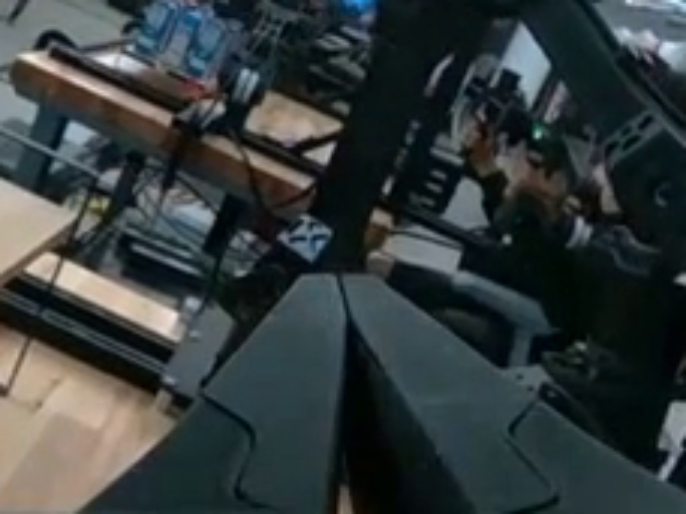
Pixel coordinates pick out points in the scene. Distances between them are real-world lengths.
1. How far would I have to move to get from the spot at pixel (209, 118) to the spot at pixel (70, 362) in a straight line?
Approx. 1150 mm
2. Is the spot at pixel (323, 226) in front of the spot at pixel (233, 452), as seen from the camera? Write 1 for yes and 0 for no.
0
3. Find the distance between the spot at pixel (326, 509) and the spot at pixel (233, 452).
Approx. 8 mm
4. How far off is the spot at pixel (209, 118) from whoever took this picture?
Approx. 1887 mm
5. Relative to the camera, is the spot at pixel (212, 332) nearer than the spot at pixel (636, 371)? Write 1 for yes and 0 for no.
0
